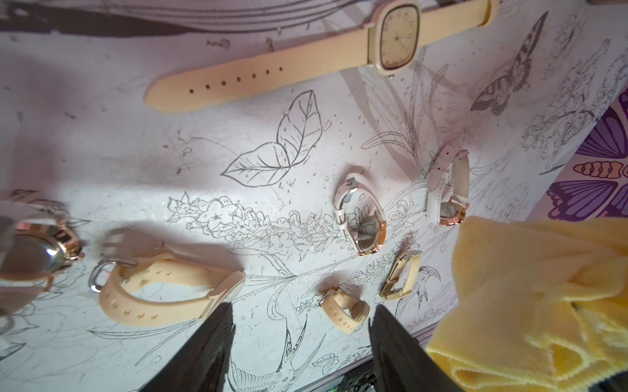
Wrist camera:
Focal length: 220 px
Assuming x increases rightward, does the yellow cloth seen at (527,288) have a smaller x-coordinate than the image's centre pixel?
No.

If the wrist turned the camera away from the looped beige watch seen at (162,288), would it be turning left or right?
Right.

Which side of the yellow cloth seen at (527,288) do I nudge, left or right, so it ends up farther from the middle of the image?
Left.

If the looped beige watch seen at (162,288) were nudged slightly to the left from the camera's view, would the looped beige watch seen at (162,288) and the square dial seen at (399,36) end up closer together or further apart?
Further apart.

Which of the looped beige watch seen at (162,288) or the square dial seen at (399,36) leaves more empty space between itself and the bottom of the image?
The square dial.

